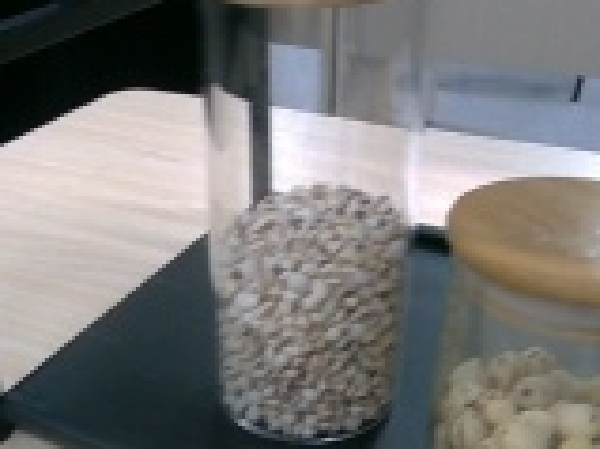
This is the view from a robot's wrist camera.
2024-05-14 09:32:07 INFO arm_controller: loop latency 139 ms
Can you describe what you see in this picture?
Two clear jars partly filled with pale dried food, a tall one and a shorter one to its right, stand at a dark tray or mat on a light wood-look table.
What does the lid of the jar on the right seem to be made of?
It seems to be made of light brown wood or bamboo.
If I'm looking through this camera, how far away is the surface at <228, 322> in inches? No need to be exact.
~12 inches.
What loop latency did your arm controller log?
139 ms
distance the shelf jars at <315, 288> and the surface at <262, 322>
Answer in inches. No need to be exact.
~1 inch.
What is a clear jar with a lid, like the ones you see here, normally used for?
Storing dry food
